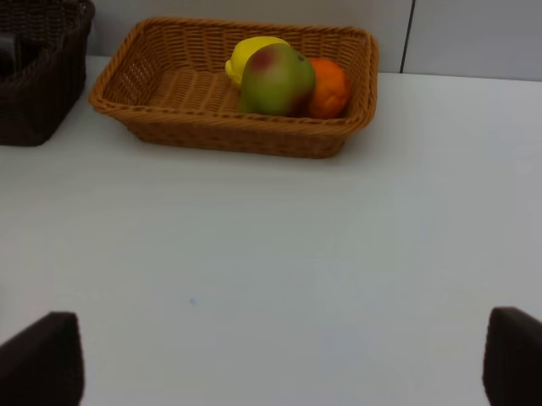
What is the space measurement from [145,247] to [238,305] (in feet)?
0.368

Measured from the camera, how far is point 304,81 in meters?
0.543

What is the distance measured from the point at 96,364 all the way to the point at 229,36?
1.385 feet

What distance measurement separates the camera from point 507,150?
58.0 cm

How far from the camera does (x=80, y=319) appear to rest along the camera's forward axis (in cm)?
43.8

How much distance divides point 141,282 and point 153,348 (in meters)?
0.068

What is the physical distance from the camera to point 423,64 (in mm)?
669

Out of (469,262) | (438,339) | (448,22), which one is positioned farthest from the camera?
(448,22)

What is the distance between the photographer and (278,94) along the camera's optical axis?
53.8 cm

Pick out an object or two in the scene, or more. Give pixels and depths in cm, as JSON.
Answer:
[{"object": "dark basket", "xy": [42, 85], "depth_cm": 55.8}, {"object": "orange", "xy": [331, 87], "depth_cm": 56.4}, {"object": "tan basket", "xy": [170, 127], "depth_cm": 55.3}]

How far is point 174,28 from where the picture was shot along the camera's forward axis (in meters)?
0.654

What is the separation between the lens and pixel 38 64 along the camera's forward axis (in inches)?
21.63

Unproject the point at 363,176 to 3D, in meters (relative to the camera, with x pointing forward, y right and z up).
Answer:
(0.554, 0.097, 0.030)

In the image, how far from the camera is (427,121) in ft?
2.021

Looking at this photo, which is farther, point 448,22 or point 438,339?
point 448,22

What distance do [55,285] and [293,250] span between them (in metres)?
0.216

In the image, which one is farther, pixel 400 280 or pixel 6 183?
pixel 6 183

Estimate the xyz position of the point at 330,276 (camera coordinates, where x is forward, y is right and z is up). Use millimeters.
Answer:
(466, 52, -65)
